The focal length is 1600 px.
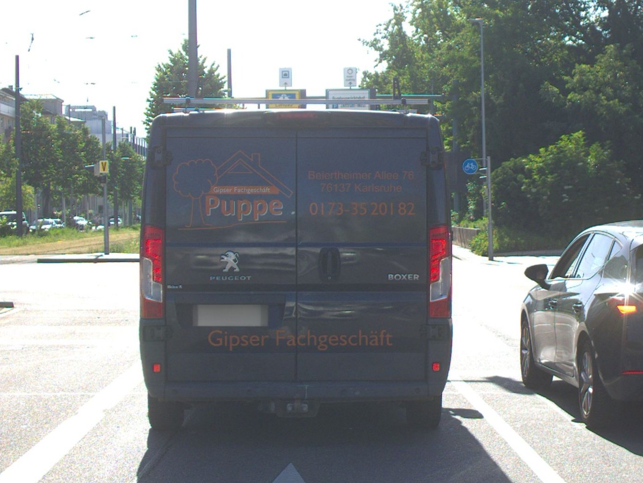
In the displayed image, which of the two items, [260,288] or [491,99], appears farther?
[491,99]

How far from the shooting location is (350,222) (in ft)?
33.4

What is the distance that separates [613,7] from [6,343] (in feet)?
193

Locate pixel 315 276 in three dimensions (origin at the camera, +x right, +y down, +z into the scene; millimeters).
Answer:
(-41, 225, 10174)

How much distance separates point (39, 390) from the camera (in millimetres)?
13658

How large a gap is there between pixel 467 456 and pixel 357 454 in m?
0.70

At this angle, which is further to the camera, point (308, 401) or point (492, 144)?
point (492, 144)

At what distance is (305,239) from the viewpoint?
10.2 meters

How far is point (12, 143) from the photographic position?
80.0 m

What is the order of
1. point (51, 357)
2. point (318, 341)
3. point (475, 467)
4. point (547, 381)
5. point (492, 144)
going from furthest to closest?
point (492, 144) → point (51, 357) → point (547, 381) → point (318, 341) → point (475, 467)

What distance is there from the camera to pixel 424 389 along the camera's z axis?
10246mm

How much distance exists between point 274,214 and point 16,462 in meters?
2.21

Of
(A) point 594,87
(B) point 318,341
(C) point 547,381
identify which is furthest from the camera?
(A) point 594,87

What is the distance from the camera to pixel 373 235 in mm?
10188

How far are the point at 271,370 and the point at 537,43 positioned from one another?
6138 cm

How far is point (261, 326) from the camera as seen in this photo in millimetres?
10328

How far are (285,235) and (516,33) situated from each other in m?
61.6

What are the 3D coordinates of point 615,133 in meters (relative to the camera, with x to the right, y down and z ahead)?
(11.78, -4.29, 63.86)

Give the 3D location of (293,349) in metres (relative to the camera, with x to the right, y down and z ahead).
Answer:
(-0.18, 0.68, 10.23)

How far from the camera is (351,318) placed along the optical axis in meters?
10.2

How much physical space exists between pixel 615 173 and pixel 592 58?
1439 cm

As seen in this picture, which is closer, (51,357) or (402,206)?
(402,206)

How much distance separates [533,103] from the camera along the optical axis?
6391 cm
